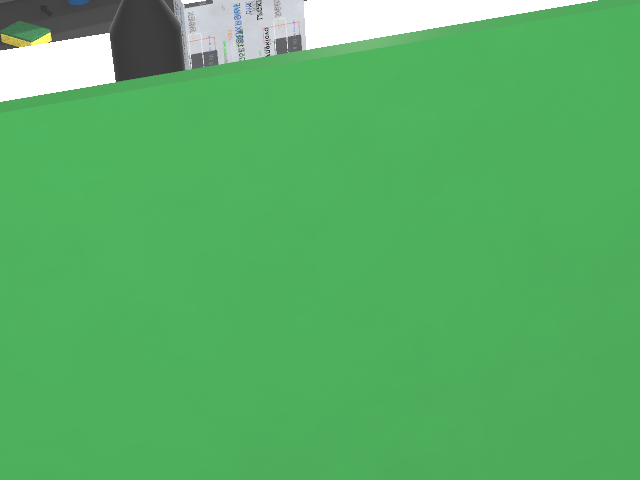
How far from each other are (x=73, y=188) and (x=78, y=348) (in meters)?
0.168

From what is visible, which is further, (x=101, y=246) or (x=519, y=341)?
(x=519, y=341)

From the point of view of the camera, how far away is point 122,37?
6.414 feet

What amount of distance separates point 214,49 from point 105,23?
53.27 inches

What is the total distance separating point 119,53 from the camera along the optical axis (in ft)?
6.459

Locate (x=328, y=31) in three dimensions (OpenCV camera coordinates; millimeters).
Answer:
(13, -320, 2487)

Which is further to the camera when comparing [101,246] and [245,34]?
[245,34]

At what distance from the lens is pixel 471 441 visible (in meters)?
1.674

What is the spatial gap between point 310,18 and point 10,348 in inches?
46.81

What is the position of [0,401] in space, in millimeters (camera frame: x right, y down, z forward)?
(-293, 148, 1485)

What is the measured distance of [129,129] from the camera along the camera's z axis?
137.7 cm

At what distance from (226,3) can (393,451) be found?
73.4cm

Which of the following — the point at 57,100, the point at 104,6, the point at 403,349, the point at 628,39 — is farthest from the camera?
the point at 104,6

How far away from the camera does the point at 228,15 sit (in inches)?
84.04

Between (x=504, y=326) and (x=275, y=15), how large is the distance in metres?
0.713

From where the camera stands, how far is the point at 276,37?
7.130 ft

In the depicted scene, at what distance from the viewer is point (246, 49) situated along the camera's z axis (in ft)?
7.114

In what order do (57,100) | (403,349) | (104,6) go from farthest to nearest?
(104,6) → (403,349) → (57,100)

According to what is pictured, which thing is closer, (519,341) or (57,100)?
(57,100)

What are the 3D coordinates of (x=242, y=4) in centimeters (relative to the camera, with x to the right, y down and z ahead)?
(-10.2, -31.0, 213.3)

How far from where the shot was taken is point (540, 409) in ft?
5.504

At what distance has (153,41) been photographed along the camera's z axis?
1.950 meters

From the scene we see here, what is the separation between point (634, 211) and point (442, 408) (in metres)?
0.276
